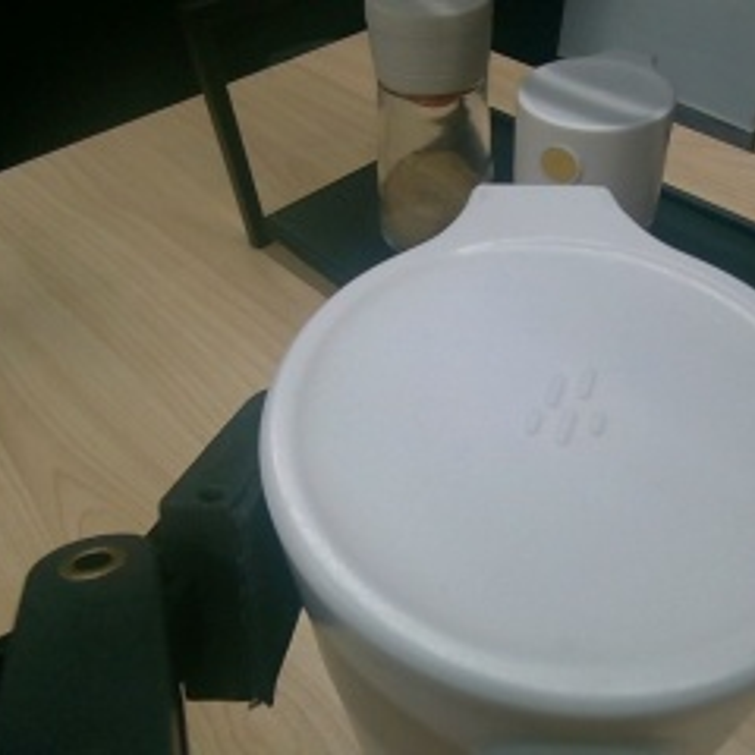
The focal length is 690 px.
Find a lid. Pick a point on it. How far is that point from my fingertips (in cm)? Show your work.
Where the fingertips would meet: at (525, 418), depth ≈ 11.2 cm
Lid: at (429, 33), depth ≈ 30.1 cm
Ahead = object depth - fingertip depth = 30.1 - 11.2 = 18.9 cm
Right of the fingertips ≈ -2.7 cm
Down from the fingertips ≈ -15.9 cm
Distance = √(ahead² + right² + down²) = √(18.9² + (-2.7)² + (-15.9)²) = 24.8 cm
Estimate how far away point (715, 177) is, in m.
0.503
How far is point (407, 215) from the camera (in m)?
0.367
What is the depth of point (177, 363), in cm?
38.1
